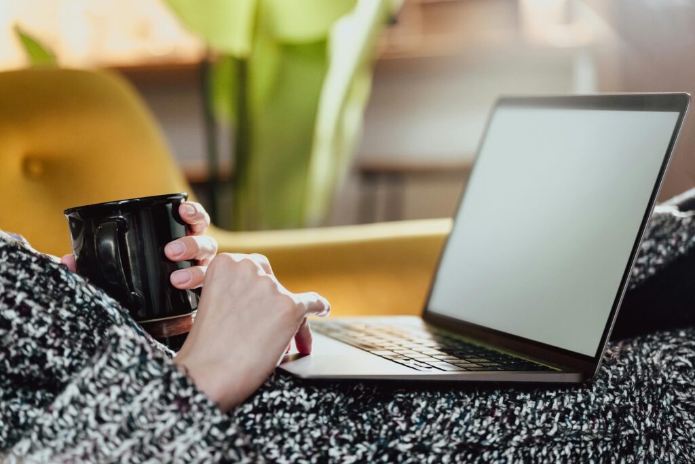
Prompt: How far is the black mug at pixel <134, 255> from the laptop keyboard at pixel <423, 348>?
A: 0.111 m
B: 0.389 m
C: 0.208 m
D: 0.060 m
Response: C: 0.208 m

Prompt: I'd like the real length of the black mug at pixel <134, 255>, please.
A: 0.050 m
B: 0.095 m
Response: B: 0.095 m

